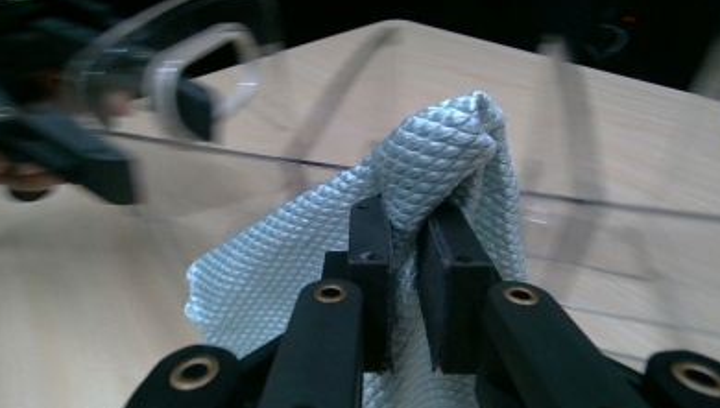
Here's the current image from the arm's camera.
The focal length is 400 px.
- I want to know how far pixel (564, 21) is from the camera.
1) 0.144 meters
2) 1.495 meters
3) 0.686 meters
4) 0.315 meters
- 2)
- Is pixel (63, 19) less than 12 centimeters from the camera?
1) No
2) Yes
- 1)
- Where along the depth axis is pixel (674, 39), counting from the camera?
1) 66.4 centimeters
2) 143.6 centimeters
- 2)
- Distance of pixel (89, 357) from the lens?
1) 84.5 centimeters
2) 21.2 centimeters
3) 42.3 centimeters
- 2)
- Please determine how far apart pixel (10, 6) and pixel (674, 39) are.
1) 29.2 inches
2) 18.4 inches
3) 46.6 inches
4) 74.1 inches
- 4)
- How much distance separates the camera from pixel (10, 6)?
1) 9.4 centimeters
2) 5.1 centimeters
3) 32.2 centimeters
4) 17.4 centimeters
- 4)
